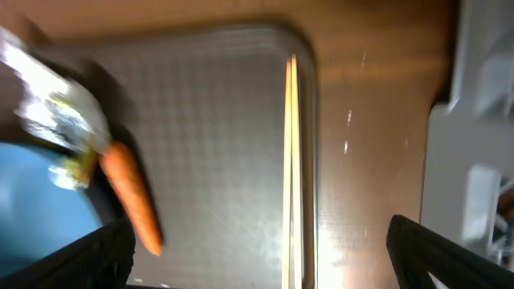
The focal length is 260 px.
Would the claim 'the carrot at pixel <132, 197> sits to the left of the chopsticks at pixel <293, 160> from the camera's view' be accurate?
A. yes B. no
A
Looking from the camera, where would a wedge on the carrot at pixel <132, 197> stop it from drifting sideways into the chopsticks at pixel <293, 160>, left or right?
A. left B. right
B
